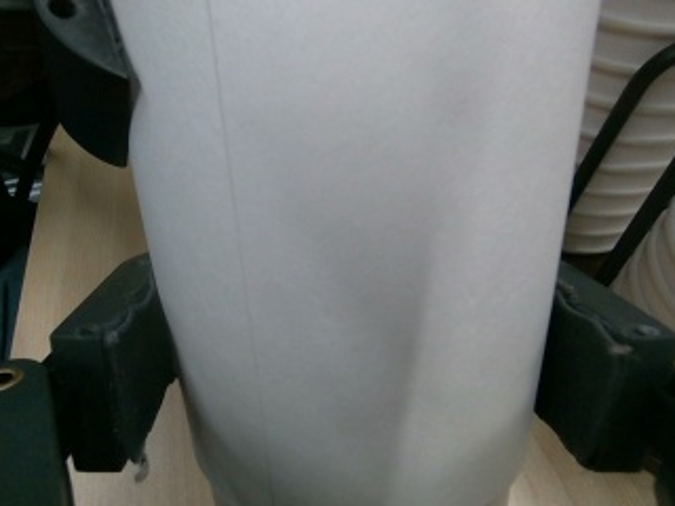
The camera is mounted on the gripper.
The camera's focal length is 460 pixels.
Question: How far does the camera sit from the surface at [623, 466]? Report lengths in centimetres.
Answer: Somewhere near 7.4 centimetres.

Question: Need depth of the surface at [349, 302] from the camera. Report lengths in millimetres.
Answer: Estimated at 57 millimetres.

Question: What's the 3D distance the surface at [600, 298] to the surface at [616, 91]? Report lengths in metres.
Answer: Close to 0.129 metres.

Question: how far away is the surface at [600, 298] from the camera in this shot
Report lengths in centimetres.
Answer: Maybe 8.0 centimetres.

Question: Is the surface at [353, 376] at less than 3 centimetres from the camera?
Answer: No

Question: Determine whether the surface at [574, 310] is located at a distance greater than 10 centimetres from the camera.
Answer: No

